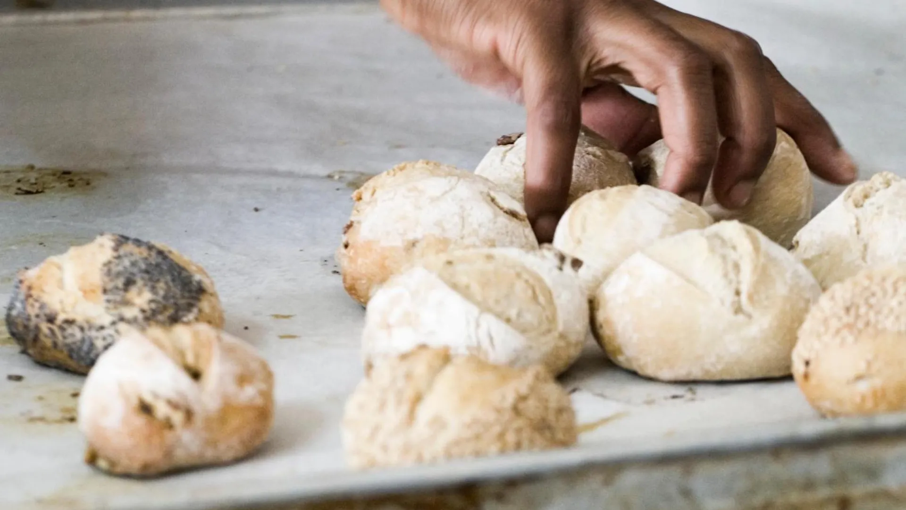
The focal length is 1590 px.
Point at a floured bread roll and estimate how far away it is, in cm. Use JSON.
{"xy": [453, 410], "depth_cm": 55.5}
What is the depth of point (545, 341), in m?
0.654
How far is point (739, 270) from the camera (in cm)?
66.7
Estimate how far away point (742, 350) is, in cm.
65.5
